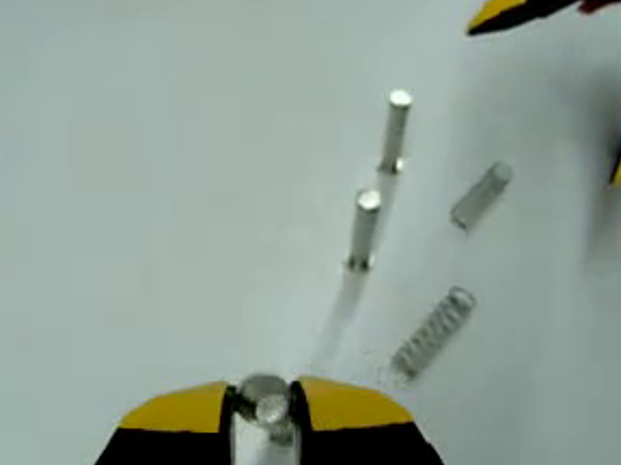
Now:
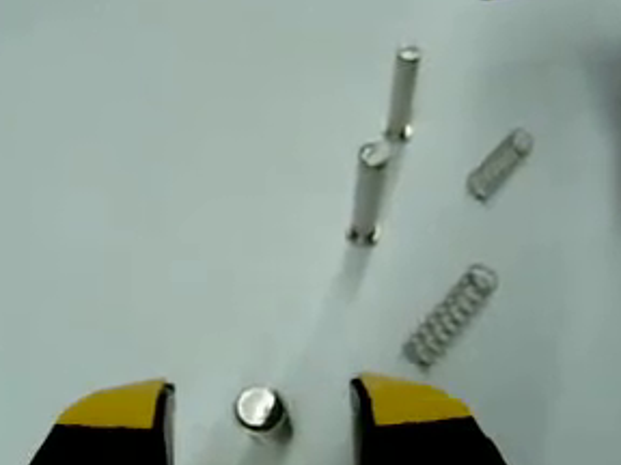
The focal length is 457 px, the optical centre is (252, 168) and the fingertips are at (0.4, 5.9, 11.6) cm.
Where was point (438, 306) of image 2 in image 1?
[424, 324]
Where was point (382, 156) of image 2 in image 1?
[377, 201]
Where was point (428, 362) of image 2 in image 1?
[415, 373]
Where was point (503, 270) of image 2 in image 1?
[480, 293]
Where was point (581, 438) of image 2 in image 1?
[548, 440]
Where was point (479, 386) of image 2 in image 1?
[459, 393]
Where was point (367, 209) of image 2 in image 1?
[363, 242]
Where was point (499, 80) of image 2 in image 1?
[483, 113]
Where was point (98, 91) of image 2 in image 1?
[113, 123]
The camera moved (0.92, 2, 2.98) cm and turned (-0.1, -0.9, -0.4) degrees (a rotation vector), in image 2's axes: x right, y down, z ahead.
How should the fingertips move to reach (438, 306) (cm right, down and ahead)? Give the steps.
In image 1: (424, 324)
Lens distortion: too large to triangulate
Estimated depth ≈ 17.8 cm
Right of the camera ≈ 8.0 cm
Down from the camera ≈ 6.0 cm
From the fingertips = (right, down, depth) − fingertips = (8.0, 6.0, 17.8) − (0.4, 5.9, 11.6) = (7.6, 0.1, 6.2) cm
Between the fingers? no
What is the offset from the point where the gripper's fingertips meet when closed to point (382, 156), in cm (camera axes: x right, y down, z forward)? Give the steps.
In image 1: (377, 201)
Lens distortion: small
Corrected for the turn = (377, 201) rotated by (0.1, 0.9, 0.4) degrees = (385, 201)
Disparity in y = 201 − 156 = 45 px
Pixels from centre = 201 − 168 = 33 px
Depth = (focal length × move down − pixels from centre × move ahead) / disparity = (457 × 2 − 33 × 2.98) / 45 = (914 − 98.34) / 45 = 815.66 / 45 = 18.1 cm
Right of the camera ≈ 5.3 cm
Down from the camera ≈ -0.5 cm
From the fingertips = (right, down, depth) − fingertips = (5.3, -0.5, 18.1) − (0.4, 5.9, 11.6) = (4.9, -6.4, 6.5) cm
Between the fingers? no
